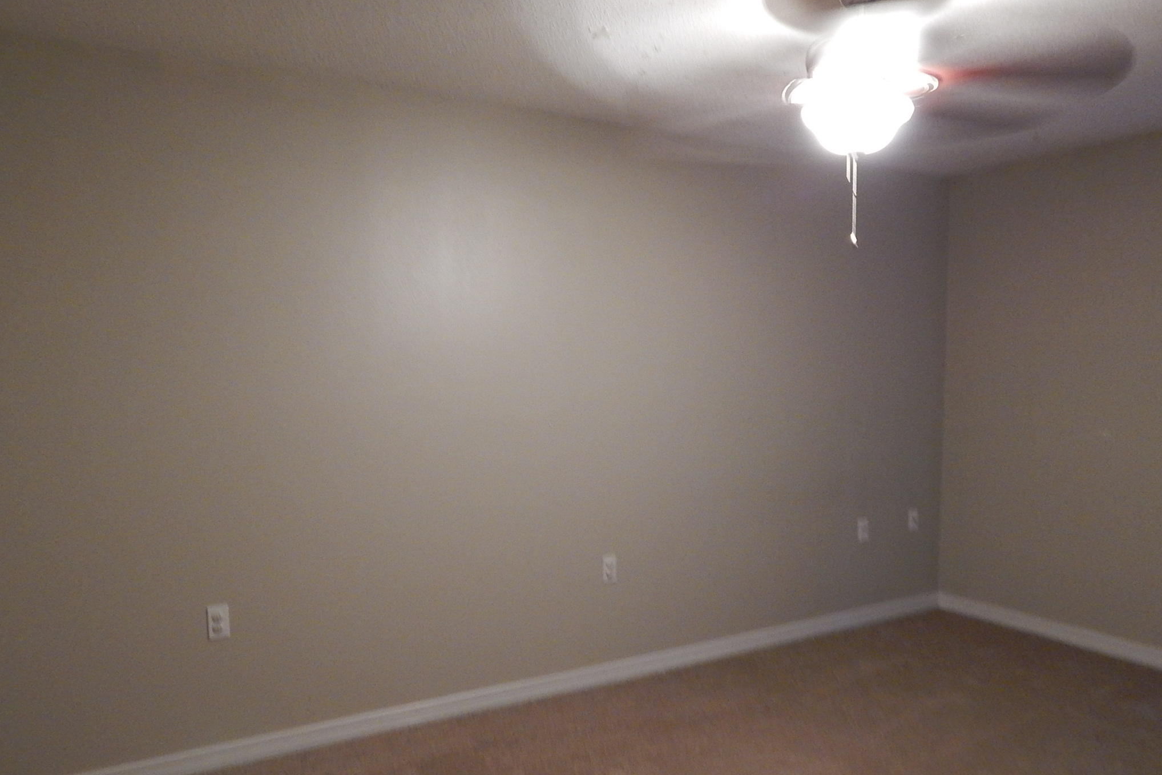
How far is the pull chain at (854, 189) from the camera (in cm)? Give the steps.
Endpoints: (851, 152), (851, 244)
Real size ≈ 25.3 cm
Apparent size = 244 - 152 = 92 px
Focal length ≈ 860 px
Distance = focal length · real size / apparent size = 860 · 25.3 / 92 = 236.5 cm
